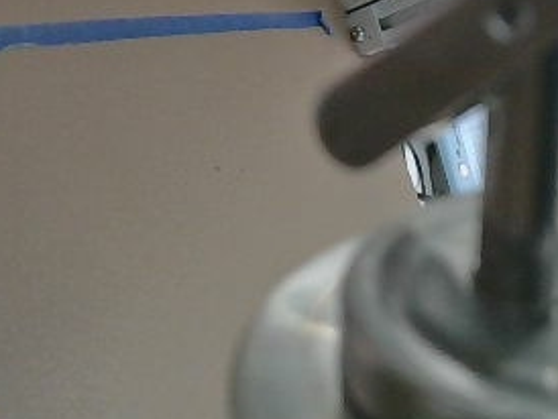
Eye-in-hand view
The spot at pixel x=467, y=236 is how far from the camera, in centimetres? Approx. 15.4 centimeters
Say the depth of the spot at pixel x=66, y=104. Answer in centimetres. Approx. 41.1 centimeters
Give me the depth of the spot at pixel x=365, y=188. Answer in centimetres. Approx. 60.9 centimeters
depth from camera for the spot at pixel x=92, y=145
Answer in centimetres. Approx. 41.8 centimeters
What distance separates the spot at pixel x=320, y=222 from the spot at pixel x=349, y=118, in centimetres? Approx. 41.0 centimeters
